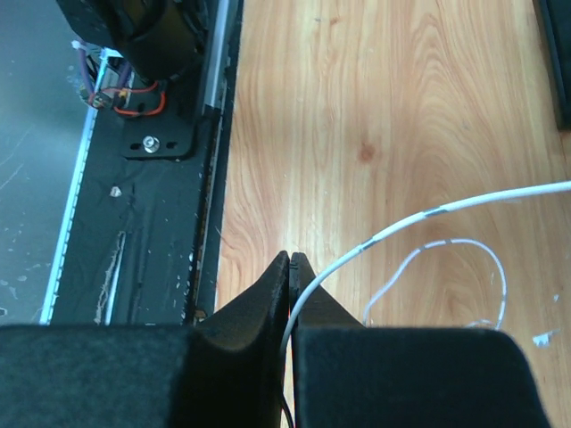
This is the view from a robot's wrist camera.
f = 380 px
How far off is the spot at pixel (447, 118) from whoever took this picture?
The distance from the camera to the spot at pixel (447, 118) is 289 millimetres.
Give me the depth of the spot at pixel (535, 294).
Looking through the camera, the spot at pixel (535, 294) is about 242 millimetres away.
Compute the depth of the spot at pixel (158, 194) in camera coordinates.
The spot at pixel (158, 194) appears at a camera distance of 333 millimetres.
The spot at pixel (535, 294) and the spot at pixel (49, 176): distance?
In the real scene, the spot at pixel (535, 294) and the spot at pixel (49, 176) are separated by 412 millimetres, point to point.
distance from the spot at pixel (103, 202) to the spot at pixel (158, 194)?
The Euclidean distance from the spot at pixel (103, 202) to the spot at pixel (158, 194) measures 51 millimetres.
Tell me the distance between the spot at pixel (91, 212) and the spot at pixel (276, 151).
A string stretched from the spot at pixel (91, 212) to the spot at pixel (276, 151) would measure 170 millimetres.
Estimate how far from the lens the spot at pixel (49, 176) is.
Measured from the camera, the spot at pixel (49, 176) is 366 millimetres away.
